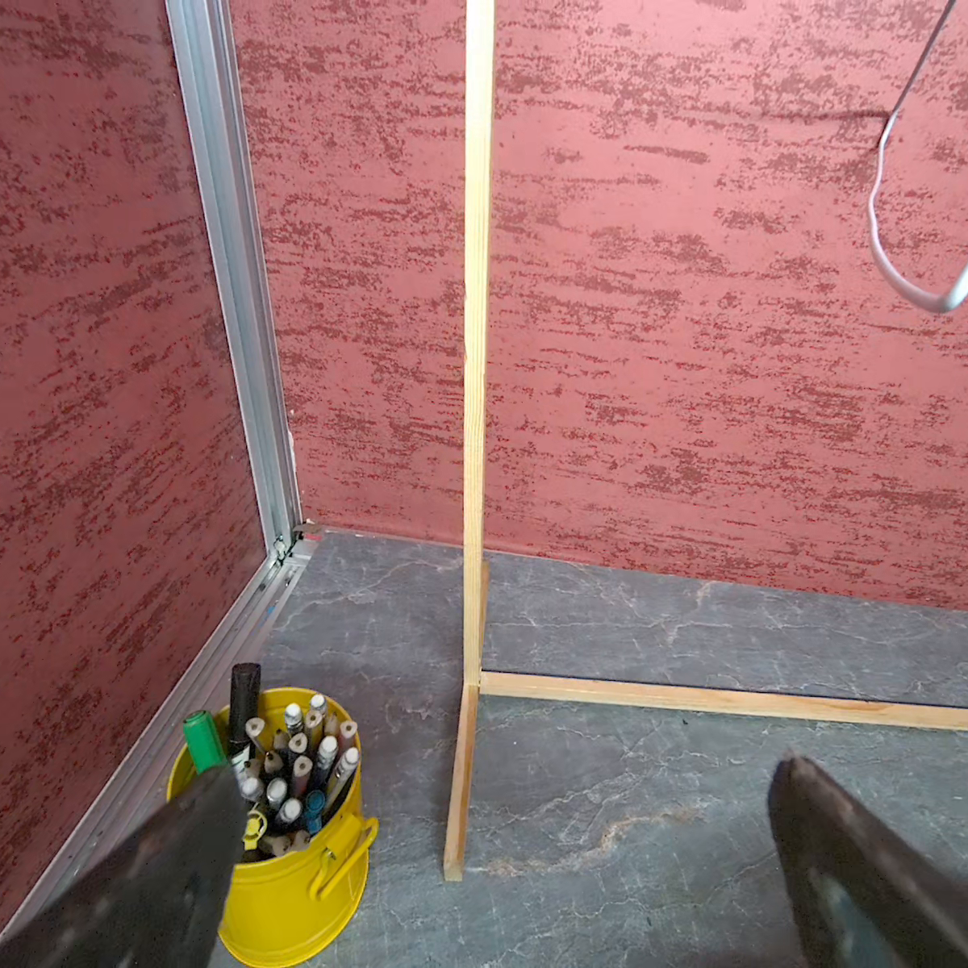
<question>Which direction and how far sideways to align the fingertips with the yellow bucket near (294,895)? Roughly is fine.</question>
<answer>4 inches left</answer>
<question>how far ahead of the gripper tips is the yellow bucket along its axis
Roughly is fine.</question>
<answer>4 inches</answer>
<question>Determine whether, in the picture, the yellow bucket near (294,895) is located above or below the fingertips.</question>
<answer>Below</answer>
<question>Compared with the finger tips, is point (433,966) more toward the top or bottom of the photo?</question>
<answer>Bottom</answer>
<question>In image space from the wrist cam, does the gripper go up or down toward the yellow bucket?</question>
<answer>Down</answer>
